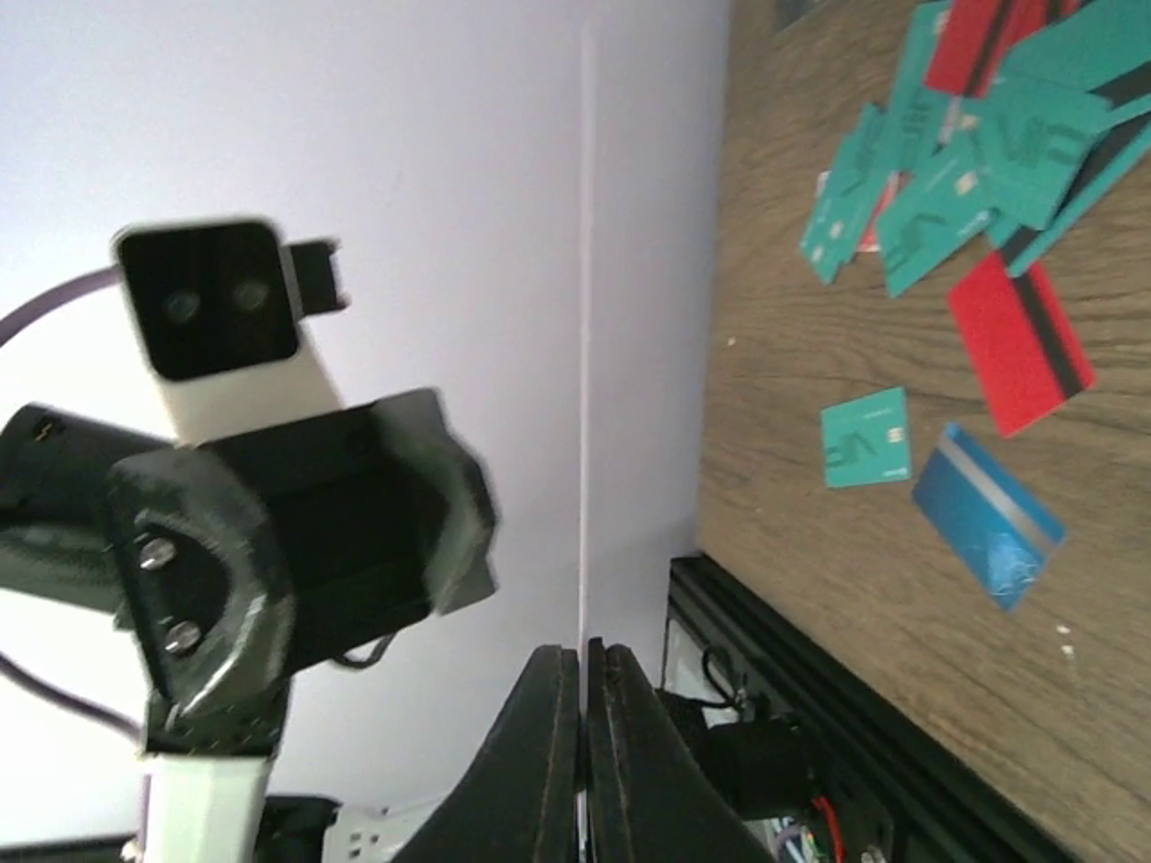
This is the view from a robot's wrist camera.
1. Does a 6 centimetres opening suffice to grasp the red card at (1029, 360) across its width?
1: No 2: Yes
2
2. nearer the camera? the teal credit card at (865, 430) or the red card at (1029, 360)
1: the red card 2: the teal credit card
1
